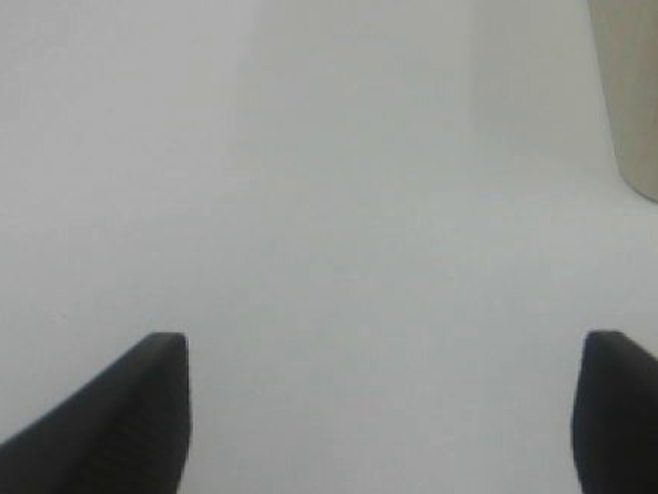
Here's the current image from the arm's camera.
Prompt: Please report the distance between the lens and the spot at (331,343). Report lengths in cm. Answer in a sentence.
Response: The spot at (331,343) lies at roughly 39.1 cm from the camera.

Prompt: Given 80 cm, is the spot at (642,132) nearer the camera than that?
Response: yes

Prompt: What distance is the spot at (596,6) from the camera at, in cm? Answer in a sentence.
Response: From the lens, the spot at (596,6) is about 48.7 cm away.

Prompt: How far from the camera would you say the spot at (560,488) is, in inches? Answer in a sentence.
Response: The spot at (560,488) sits 13.4 in from the camera.

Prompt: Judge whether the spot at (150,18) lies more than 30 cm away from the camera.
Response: yes

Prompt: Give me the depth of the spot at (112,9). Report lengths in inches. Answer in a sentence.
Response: Relative to the camera, the spot at (112,9) sits at a depth of 21.9 in.

